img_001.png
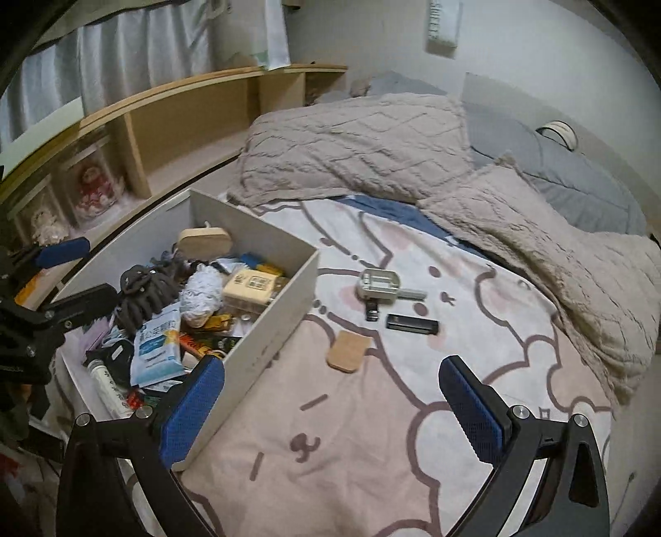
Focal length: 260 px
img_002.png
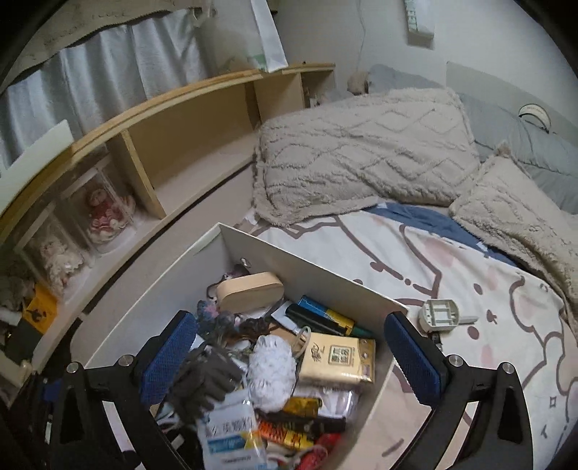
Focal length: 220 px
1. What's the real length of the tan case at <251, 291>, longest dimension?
0.087m
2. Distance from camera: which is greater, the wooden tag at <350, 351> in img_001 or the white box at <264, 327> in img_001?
the wooden tag
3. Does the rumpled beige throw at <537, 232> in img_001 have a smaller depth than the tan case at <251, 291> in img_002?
no
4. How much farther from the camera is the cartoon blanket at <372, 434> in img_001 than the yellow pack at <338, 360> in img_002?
0.054m
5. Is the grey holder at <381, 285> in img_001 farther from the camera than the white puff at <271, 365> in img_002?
yes
